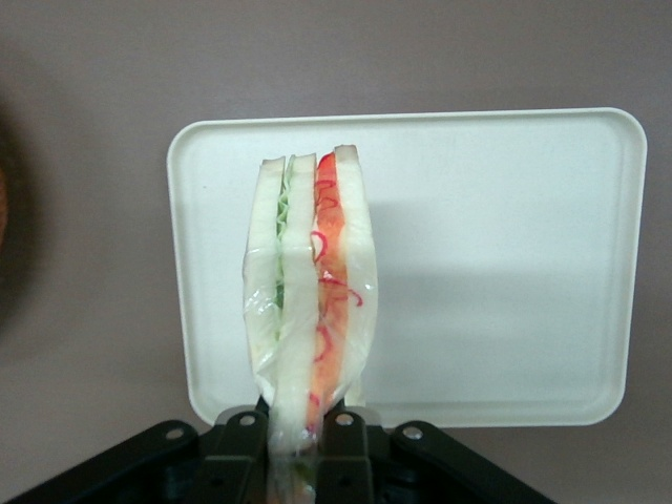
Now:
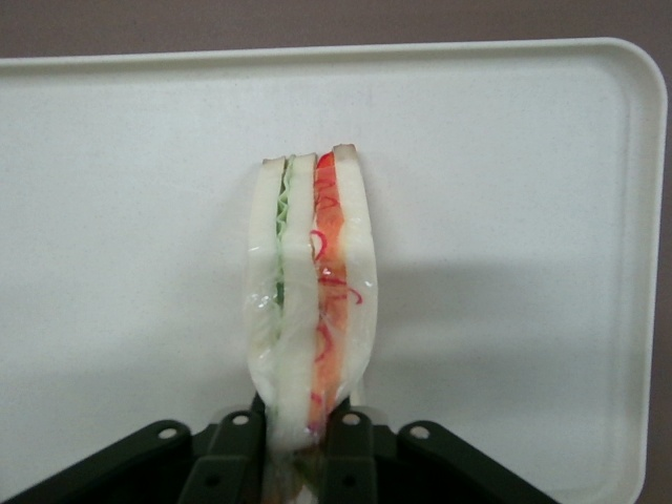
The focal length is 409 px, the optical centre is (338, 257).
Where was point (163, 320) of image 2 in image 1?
hidden
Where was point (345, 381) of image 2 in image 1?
moved
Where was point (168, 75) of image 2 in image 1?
[331, 129]
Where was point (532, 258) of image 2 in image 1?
[554, 250]
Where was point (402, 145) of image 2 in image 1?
[473, 175]
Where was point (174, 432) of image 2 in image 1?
on the gripper
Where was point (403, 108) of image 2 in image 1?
[475, 152]
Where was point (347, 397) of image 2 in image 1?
on the gripper
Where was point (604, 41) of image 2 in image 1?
[607, 113]
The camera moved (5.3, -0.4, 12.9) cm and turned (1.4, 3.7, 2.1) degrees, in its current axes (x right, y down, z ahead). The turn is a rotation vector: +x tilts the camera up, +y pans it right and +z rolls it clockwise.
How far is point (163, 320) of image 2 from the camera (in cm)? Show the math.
Match in image 1: hidden, so can't triangulate
Depth by eye ~ 21.5 cm
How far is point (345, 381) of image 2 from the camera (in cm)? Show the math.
Match in image 1: it moved, so can't triangulate
Depth by eye ~ 12.6 cm
